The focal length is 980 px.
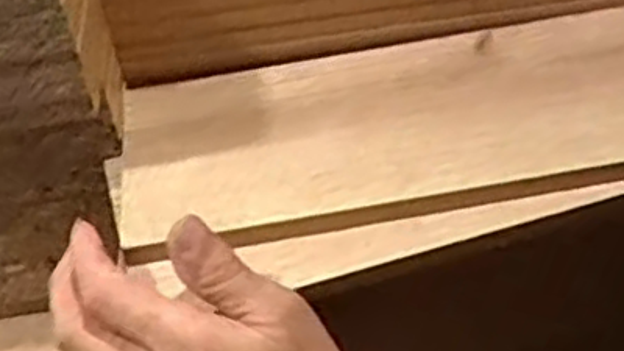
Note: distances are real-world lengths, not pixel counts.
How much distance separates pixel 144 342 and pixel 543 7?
0.307 meters

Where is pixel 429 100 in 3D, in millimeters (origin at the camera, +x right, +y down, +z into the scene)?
(62, -39, 519)

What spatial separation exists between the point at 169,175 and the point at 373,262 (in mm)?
114

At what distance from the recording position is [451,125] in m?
0.496

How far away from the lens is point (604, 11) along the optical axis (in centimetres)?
56.4

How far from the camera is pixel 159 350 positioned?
39.9 cm

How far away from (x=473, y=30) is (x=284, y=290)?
226 mm

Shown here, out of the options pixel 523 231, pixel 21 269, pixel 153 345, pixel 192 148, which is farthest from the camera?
pixel 21 269

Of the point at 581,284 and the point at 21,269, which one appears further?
the point at 21,269

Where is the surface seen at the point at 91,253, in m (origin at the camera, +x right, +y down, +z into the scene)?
(-0.095, 0.034, 0.422)

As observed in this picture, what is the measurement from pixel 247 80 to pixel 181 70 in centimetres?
4.2

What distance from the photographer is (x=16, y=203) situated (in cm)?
54.1

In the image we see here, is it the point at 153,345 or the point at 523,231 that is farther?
the point at 523,231

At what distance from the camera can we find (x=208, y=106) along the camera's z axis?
1.753 feet

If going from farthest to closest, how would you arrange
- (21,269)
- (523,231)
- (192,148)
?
(21,269)
(192,148)
(523,231)

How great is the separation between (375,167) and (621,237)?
0.419 feet

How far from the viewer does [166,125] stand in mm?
523

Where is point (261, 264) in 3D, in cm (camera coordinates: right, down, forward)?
(-2.3, 4.1, 44.5)

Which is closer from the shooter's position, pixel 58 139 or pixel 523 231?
pixel 523 231

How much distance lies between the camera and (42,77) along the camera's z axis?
1.490 feet

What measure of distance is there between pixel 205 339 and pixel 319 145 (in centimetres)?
13.7

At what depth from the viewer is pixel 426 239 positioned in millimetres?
452

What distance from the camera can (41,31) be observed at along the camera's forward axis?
441 millimetres
